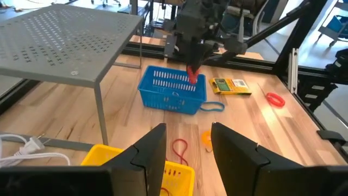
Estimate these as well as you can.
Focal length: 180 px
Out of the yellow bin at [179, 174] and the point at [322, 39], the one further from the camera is the point at [322, 39].
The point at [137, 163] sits six centimetres from the camera.
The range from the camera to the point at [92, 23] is thirty-eight centimetres.
